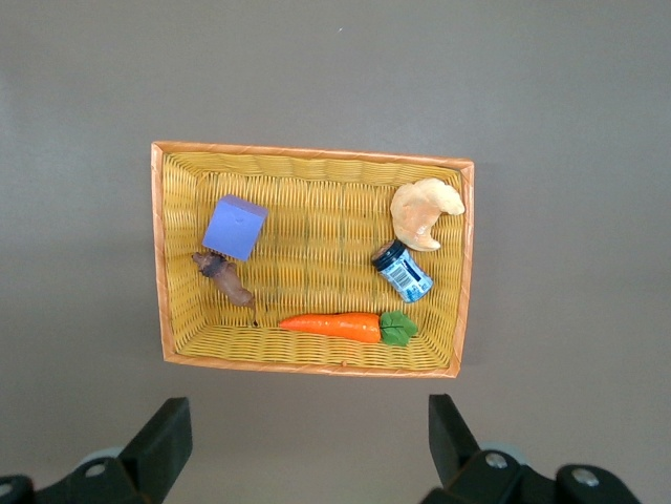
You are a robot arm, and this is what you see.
The gripper's vertical error to the yellow basket at (327, 198), expressed in its own frame, is 8.8 centimetres up.
The yellow basket at (327, 198) sits 55.6 centimetres from the camera.
The distance separating the purple block at (232, 235) from the fingertips is 36.8 centimetres.
Horizontally, the carrot at (358, 326) is offset from the gripper to the right.
The approach-axis offset between the TCP and the carrot at (358, 326) is 38.4 centimetres.
